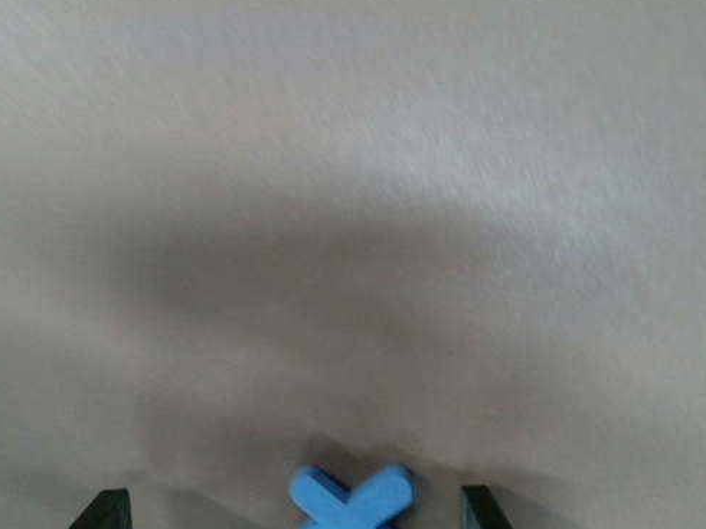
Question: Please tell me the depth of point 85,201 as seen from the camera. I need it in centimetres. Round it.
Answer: 14 centimetres

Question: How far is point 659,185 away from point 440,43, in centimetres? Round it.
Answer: 6 centimetres

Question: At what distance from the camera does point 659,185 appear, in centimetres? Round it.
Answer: 13 centimetres

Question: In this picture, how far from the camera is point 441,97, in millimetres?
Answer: 136 millimetres

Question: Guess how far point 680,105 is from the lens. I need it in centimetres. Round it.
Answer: 13 centimetres

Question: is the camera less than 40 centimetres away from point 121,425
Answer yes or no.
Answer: yes

